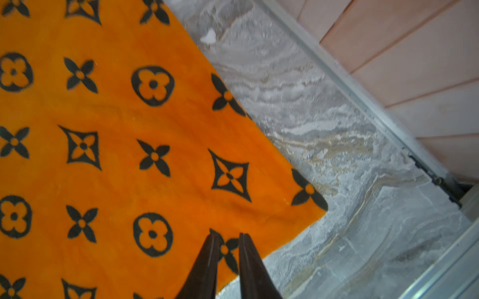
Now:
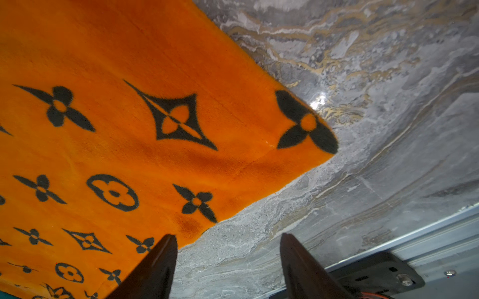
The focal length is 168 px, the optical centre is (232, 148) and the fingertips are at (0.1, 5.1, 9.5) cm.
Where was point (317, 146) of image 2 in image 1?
[316, 204]
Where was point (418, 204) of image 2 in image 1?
[390, 268]
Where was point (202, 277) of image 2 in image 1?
out of view
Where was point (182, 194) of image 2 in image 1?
[215, 240]
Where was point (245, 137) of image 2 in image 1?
[271, 195]
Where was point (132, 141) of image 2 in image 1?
[193, 188]
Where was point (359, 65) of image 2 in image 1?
[331, 163]
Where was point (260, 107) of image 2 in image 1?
[282, 176]
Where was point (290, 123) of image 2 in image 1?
[299, 188]
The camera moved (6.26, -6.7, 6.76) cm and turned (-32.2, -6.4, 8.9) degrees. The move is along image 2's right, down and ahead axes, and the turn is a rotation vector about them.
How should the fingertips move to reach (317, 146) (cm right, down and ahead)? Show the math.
In image 1: (316, 204)
Lens distortion: small, but non-square pixels can throw off triangulation
Depth ~ 13.5 cm
Right of the camera = (x - centre x) * depth / focal length = (317 - 232) * 13.5 / 168 = 6.8 cm
Down from the camera = (y - centre y) * depth / focal length = (146 - 148) * 13.5 / 168 = -0.2 cm
Offset = (right, down, depth) - fingertips = (6.8, -0.2, 13.5) - (0.1, 5.1, 9.5) = (6.7, -5.3, 4.0) cm
If I closed now, would that point be between the fingertips? no
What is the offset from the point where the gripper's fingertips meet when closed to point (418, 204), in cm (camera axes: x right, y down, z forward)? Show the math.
In image 1: (390, 268)
Lens distortion: small, but non-square pixels can throw off triangulation
Depth ~ 15.4 cm
Right of the camera ~ 17.2 cm
Down from the camera ~ 4.9 cm
Offset = (right, down, depth) - fingertips = (17.2, 4.9, 15.4) - (0.1, 5.1, 9.5) = (17.1, -0.2, 5.9) cm
If I closed now, would that point be between the fingertips? no
